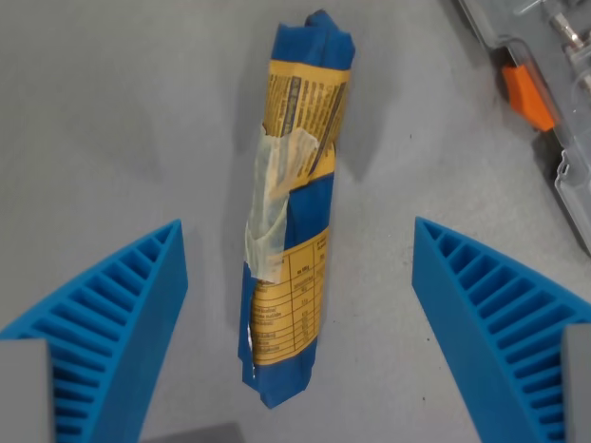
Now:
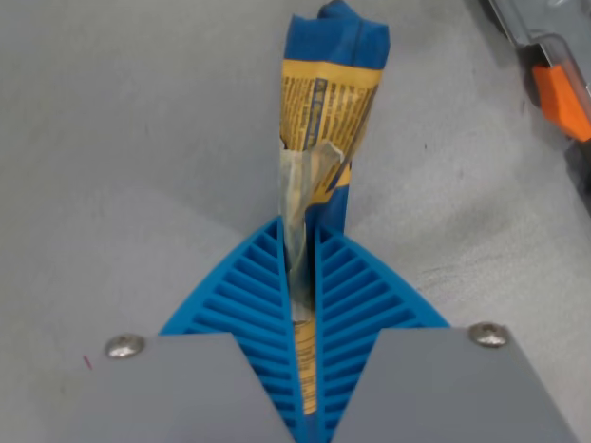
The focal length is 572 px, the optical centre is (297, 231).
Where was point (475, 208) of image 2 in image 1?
[453, 191]
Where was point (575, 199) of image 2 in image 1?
[541, 183]
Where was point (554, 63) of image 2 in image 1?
[519, 63]
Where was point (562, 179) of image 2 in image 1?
[530, 166]
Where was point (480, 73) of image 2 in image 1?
[457, 72]
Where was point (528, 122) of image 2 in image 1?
[500, 115]
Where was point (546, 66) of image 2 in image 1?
[513, 66]
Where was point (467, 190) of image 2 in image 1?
[446, 175]
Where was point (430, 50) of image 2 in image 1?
[414, 52]
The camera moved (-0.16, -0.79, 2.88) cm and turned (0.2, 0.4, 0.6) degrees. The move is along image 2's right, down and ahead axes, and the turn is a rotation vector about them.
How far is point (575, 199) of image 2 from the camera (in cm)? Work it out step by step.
In image 1: (541, 183)
Lens distortion: small
Without the rotation = (541, 183) rotated by (-0.2, -0.4, -0.6) degrees = (536, 183)
Shift in x = 536 - 575 = -39 px
Pixels from centre = 536 - 297 = 239 px
Depth = (focal length · move right - pixels from centre · move ahead) / shift = (572 · (-0.16) - 239 · 2.88) / (-39) = (-91.52 - 688.32) / (-39) = -779.84 / (-39) = 20.0 cm
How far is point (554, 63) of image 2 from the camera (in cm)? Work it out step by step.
In image 1: (519, 63)
Lens distortion: small
Without the rotation = (519, 63) rotated by (-0.2, -0.4, -0.6) degrees = (512, 63)
Shift in x = 512 - 554 = -42 px
Pixels from centre = 512 - 297 = 215 px
Depth = (focal length · move right - pixels from centre · move ahead) / shift = (572 · (-0.16) - 215 · 2.88) / (-42) = (-91.52 - 619.2) / (-42) = -710.72 / (-42) = 16.9 cm
